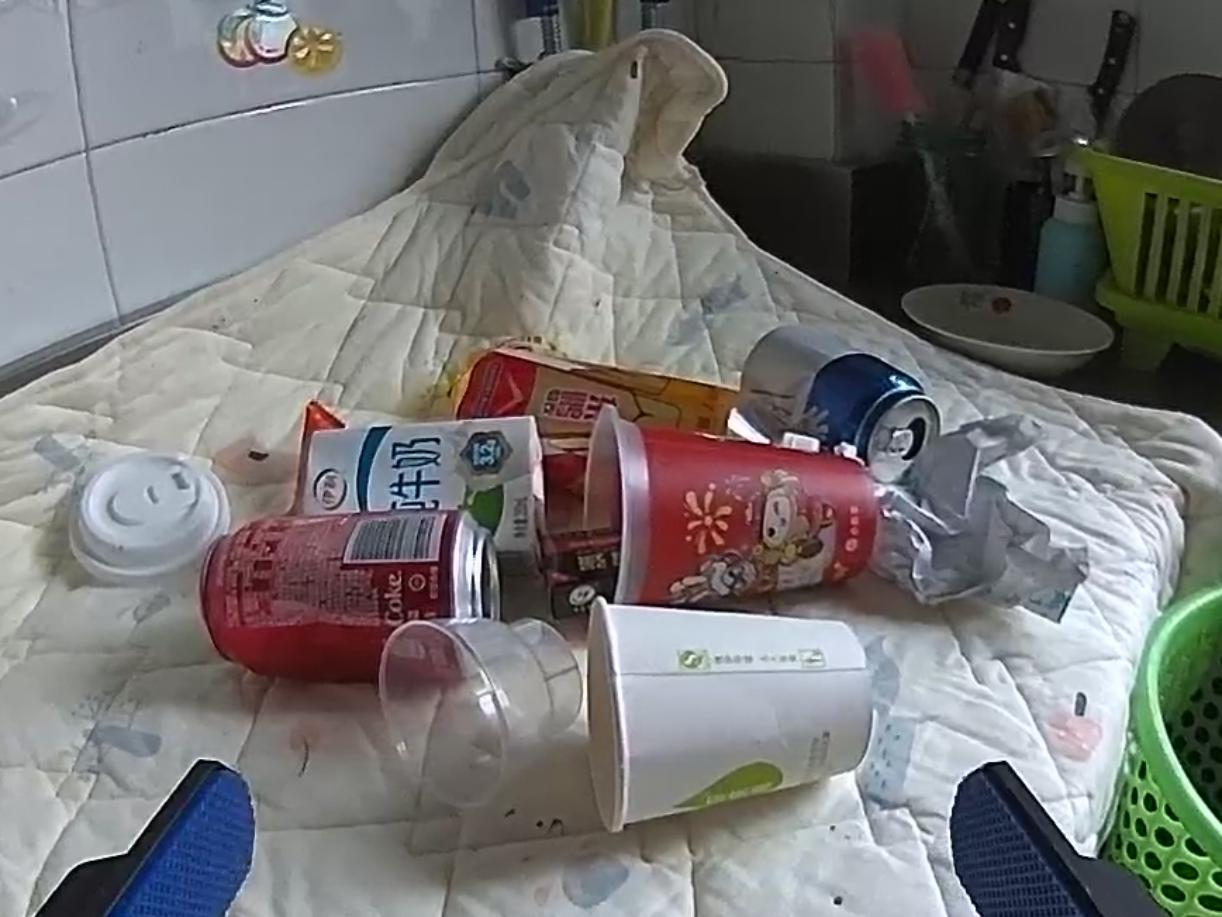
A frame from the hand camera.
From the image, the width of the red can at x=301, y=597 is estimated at 65 mm.
